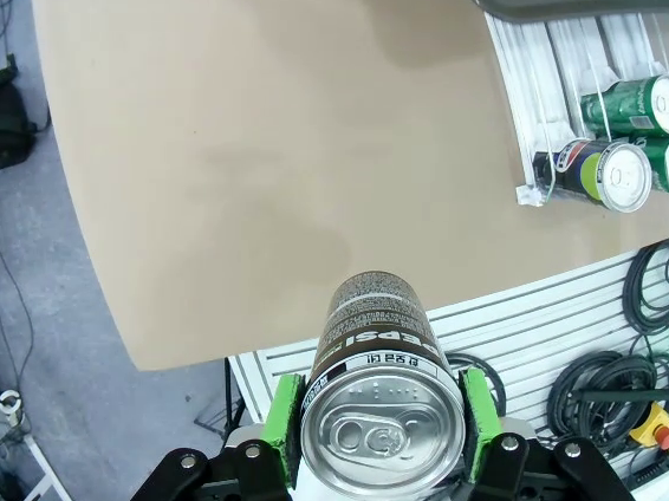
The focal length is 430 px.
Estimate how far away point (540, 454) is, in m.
0.092
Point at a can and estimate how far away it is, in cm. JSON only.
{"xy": [378, 402], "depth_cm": 11.4}
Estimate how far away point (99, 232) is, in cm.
45.7
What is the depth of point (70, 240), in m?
1.398
